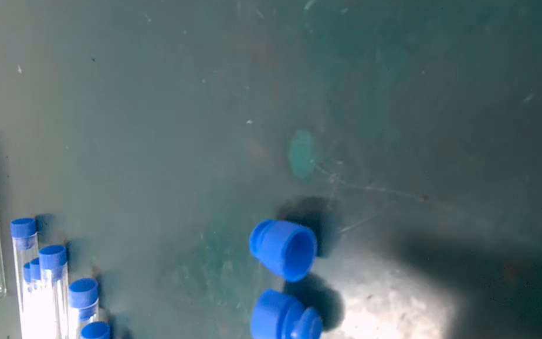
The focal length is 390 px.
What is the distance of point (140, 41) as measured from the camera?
7.43 inches

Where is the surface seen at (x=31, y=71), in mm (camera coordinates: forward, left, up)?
(289, 166, 65)

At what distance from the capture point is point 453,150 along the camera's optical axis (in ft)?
0.313

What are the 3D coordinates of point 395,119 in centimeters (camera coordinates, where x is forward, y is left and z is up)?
(10.5, -3.4, 1.3)

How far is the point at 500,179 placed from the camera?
89mm

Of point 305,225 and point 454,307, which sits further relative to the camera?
point 305,225

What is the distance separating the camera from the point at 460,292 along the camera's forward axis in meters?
0.098

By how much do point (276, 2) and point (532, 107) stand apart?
0.269 ft

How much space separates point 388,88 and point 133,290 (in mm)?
177

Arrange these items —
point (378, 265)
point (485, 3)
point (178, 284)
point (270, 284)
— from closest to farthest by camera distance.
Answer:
point (485, 3) < point (378, 265) < point (270, 284) < point (178, 284)

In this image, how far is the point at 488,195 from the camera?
9.1cm

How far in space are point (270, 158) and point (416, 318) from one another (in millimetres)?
66

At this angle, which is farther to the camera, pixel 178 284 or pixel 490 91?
pixel 178 284

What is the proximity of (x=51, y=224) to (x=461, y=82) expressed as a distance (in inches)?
11.42

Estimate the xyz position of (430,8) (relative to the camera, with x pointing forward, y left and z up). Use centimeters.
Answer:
(9.5, -4.0, 3.8)

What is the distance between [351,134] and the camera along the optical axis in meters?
0.115

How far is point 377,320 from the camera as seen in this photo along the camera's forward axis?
4.57 inches

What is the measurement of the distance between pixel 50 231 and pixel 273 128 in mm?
233

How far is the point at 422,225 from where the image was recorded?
103 mm

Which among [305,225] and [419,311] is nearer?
[419,311]

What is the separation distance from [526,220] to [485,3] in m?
0.047

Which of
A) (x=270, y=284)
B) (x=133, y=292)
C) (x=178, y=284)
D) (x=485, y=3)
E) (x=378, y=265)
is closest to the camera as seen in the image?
(x=485, y=3)

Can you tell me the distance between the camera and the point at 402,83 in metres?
0.103
